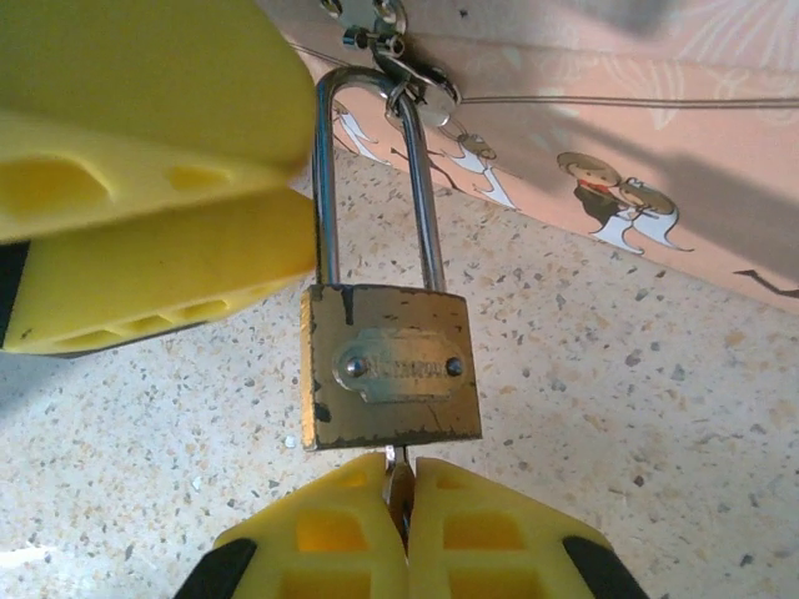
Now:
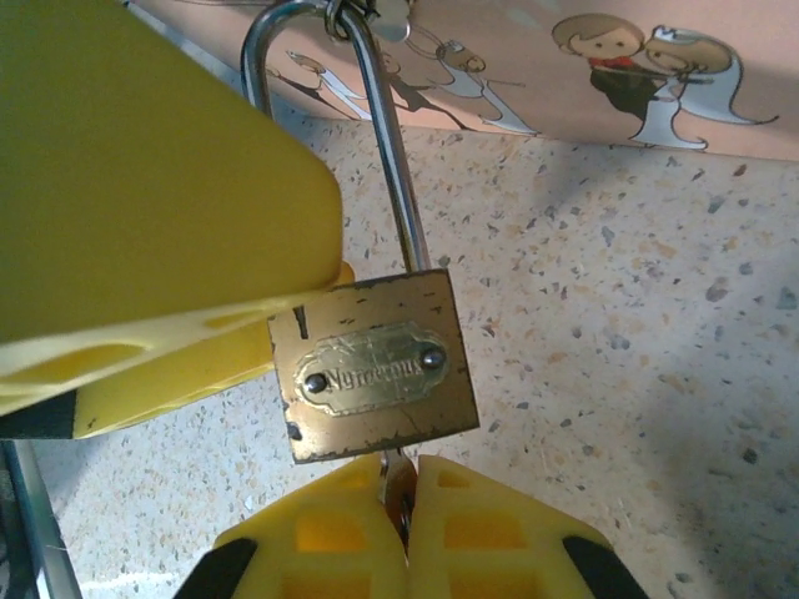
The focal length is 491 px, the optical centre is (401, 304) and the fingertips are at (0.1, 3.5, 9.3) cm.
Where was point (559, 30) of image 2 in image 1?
[563, 157]
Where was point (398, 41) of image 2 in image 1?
[435, 124]
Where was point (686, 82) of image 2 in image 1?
[640, 213]
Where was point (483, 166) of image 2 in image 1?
[467, 222]
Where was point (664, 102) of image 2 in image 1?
[622, 220]
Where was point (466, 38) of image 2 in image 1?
[489, 137]
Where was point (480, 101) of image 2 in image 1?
[479, 176]
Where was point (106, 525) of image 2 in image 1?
[15, 493]
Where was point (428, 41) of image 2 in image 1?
[456, 129]
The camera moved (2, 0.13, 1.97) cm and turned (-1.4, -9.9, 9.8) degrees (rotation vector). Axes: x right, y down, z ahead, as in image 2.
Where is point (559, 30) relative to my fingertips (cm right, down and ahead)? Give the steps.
In image 1: (563, 157)
Lens distortion: small
Without the rotation = (563, 157) rotated by (1.4, 9.9, -9.8) degrees = (633, 97)
Shift in x = 633 − 559 = 74 px
Pixels from centre = 633 − 401 = 232 px
Depth = (focal length × move right − pixels from centre × move ahead) ÷ shift = (491 × 2 − 232 × 1.97) ÷ 74 = (982 − 457.04) ÷ 74 = 524.96 ÷ 74 = 7.1 cm
Right of the camera = (x − centre x) × depth ÷ focal length = (559 − 401) × 7.1 ÷ 491 = 2.3 cm
Down from the camera = (y − centre y) × depth ÷ focal length = (30 − 304) × 7.1 ÷ 491 = -4.0 cm
From the fingertips = (right, down, depth) − fingertips = (2.3, -4.0, 7.1) − (0.1, 3.5, 9.3) = (2.2, -7.5, -2.2) cm
Would closing now pinch that exact spot? no
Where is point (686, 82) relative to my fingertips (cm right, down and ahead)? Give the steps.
In image 1: (640, 213)
Lens distortion: small
Without the rotation = (640, 213) rotated by (1.4, 9.9, -9.8) degrees = (734, 139)
Shift in y = 139 − 82 = 57 px
Pixels from centre = 139 − 304 = -165 px
Depth = (focal length × move down − pixels from centre × move ahead) ÷ shift = (491 × 0.13 − (-165) × 1.97) ÷ 57 = (63.83 − (-325.05)) ÷ 57 = 388.88 ÷ 57 = 6.8 cm
Right of the camera = (x − centre x) × depth ÷ focal length = (686 − 401) × 6.8 ÷ 491 = 3.9 cm
Down from the camera = (y − centre y) × depth ÷ focal length = (82 − 304) × 6.8 ÷ 491 = -3.1 cm
From the fingertips = (right, down, depth) − fingertips = (3.9, -3.1, 6.8) − (0.1, 3.5, 9.3) = (3.8, -6.6, -2.5) cm
Would closing now pinch that exact spot? no
